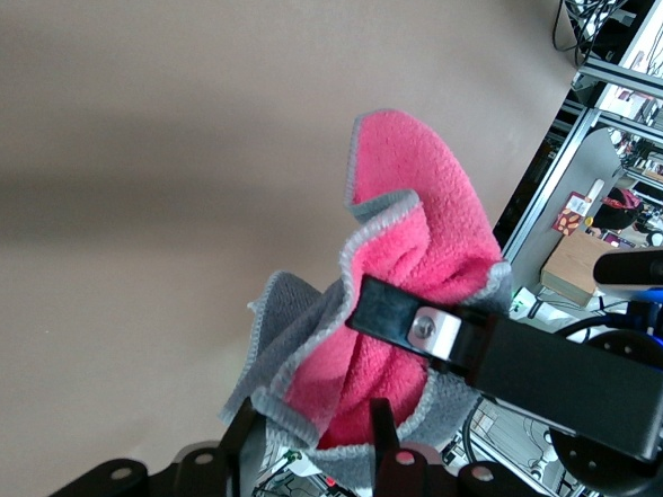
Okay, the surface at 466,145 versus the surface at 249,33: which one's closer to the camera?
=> The surface at 249,33.
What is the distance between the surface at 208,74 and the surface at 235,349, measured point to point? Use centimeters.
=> 38.7 cm.
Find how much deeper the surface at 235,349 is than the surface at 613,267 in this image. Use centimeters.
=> 39.3 cm.
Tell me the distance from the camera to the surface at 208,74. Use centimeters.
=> 38.6 cm.
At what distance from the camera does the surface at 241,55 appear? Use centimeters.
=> 40.2 cm.
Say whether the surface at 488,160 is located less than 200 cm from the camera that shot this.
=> Yes.
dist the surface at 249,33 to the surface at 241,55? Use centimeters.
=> 2.0 cm.
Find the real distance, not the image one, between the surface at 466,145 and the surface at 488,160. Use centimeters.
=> 17.2 cm.
